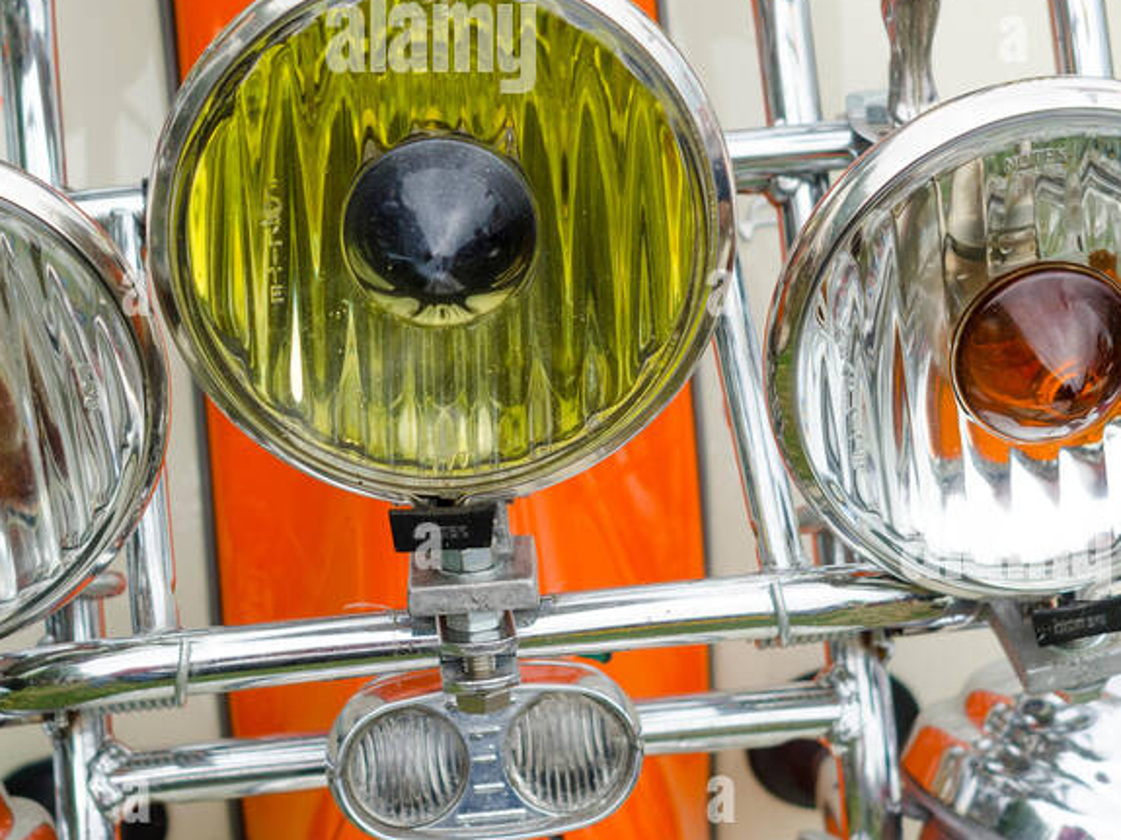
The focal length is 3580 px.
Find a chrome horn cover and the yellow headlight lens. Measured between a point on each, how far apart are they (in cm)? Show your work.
Chrome horn cover: pixel (1088, 790), depth ≈ 102.0 cm
Yellow headlight lens: pixel (459, 250), depth ≈ 87.3 cm
Offset in the image plane ≈ 24.0 cm
Depth offset = 102.0 - 87.3 = 14.7 cm
Straight-line distance = √(offset in the image plane² + depth offset²) = √(24.0² + 14.7²) = 28.1 cm
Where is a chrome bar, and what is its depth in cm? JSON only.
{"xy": [422, 644], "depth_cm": 96.0}
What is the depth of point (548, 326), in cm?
90.4
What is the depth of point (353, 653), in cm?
96.8
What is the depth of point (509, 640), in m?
0.945
